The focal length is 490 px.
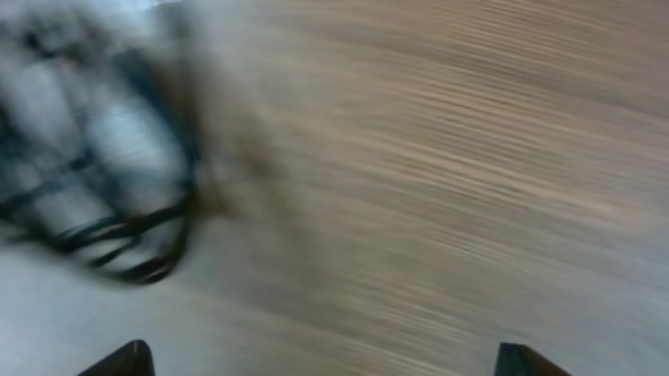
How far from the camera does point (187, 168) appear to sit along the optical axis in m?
0.235

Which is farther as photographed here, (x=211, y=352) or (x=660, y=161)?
(x=211, y=352)

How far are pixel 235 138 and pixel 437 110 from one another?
0.312ft

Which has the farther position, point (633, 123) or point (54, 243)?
point (54, 243)

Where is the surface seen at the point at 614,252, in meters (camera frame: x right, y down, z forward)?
(0.124, 0.028, 0.214)

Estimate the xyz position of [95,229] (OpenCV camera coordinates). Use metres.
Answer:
(-0.121, 0.021, 0.244)

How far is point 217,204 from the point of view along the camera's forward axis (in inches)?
9.24

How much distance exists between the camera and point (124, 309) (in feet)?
0.803

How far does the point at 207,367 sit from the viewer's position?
0.242m

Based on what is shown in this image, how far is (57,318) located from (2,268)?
4.0 cm

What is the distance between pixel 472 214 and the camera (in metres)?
0.221

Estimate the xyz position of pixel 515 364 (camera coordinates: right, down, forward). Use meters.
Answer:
(0.033, 0.032, 0.089)

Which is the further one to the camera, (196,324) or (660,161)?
(196,324)

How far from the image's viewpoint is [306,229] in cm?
23.0

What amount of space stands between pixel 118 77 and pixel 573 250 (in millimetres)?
229

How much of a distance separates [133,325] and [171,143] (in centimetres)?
9.5

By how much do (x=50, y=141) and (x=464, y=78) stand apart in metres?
0.205

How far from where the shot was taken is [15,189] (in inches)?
9.74

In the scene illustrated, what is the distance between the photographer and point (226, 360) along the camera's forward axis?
0.788 ft

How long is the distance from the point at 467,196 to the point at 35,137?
21.6 cm

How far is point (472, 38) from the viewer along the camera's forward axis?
0.705ft
